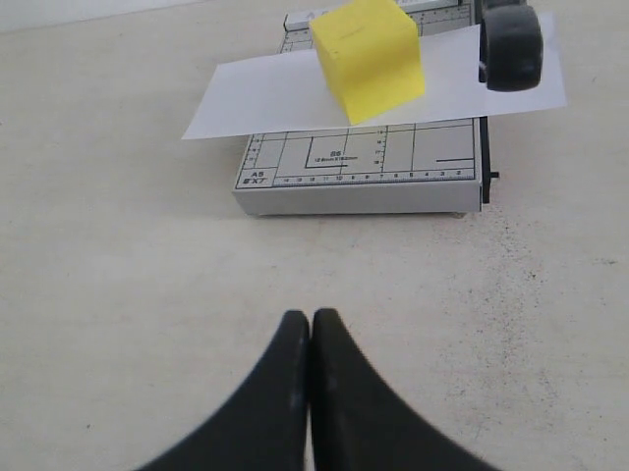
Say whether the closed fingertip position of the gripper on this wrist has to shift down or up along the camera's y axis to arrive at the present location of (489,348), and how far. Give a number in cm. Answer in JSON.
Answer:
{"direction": "down", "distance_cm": 4.6}

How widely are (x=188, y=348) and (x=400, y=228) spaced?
17.2 cm

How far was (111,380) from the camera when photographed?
0.339 metres

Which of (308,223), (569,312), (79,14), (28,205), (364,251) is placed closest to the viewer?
(569,312)

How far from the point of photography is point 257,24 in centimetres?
57.9

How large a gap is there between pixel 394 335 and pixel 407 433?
0.794 ft

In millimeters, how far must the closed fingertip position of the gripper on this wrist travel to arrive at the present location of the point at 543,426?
195

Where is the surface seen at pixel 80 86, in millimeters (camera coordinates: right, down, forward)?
(-288, -159, 605)

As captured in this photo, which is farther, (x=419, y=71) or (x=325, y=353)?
(x=419, y=71)

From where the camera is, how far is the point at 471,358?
283mm

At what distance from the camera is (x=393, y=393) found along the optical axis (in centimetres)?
8.1

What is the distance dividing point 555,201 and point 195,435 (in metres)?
0.320

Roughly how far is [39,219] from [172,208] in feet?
0.474

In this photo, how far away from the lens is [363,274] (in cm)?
33.5

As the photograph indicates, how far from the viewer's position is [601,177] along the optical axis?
33.0 cm

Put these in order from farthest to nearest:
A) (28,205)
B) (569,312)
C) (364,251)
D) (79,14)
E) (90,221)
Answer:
(79,14) → (28,205) → (90,221) → (364,251) → (569,312)

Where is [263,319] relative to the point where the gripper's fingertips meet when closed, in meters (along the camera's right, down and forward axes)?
(-0.033, 0.041, 0.215)

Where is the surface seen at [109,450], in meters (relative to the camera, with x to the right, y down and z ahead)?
(-0.128, 0.149, 0.308)

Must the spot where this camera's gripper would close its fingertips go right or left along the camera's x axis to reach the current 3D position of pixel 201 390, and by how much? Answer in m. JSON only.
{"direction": "left", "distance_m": 0.071}

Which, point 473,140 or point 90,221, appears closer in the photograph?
point 473,140

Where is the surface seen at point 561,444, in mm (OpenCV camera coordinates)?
(125, 116, 246)

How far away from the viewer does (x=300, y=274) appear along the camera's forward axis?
0.349m

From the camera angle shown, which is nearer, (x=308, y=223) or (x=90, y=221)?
(x=308, y=223)

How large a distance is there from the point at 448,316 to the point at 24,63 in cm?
68.6

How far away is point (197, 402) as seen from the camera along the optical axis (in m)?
0.312

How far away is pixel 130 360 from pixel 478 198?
0.265 m

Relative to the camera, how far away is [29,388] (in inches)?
13.91
